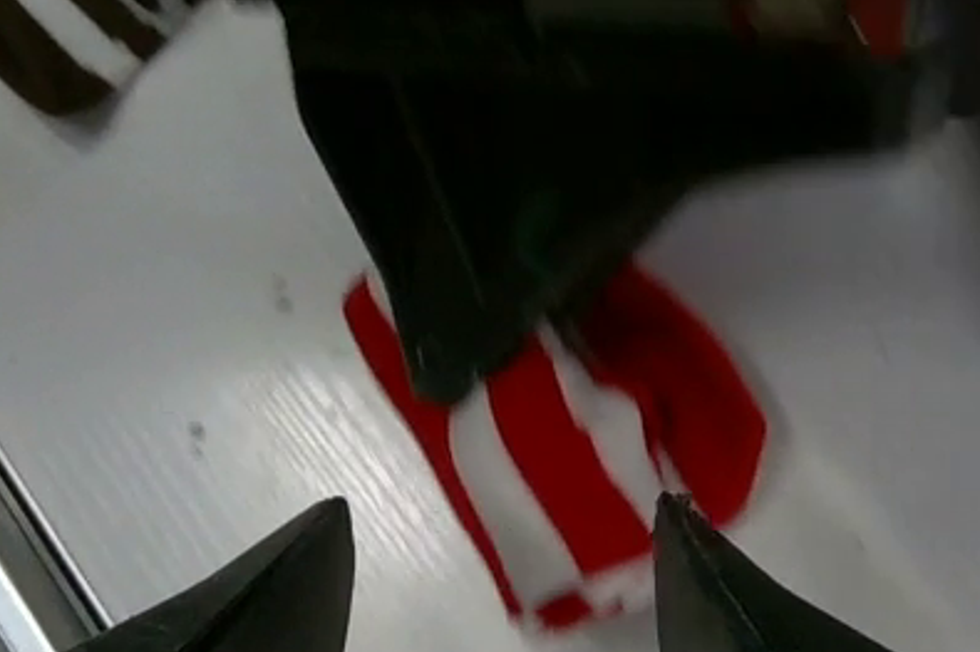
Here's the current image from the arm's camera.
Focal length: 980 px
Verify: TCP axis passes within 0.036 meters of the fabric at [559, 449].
Yes
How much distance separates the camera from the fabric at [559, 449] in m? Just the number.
0.189
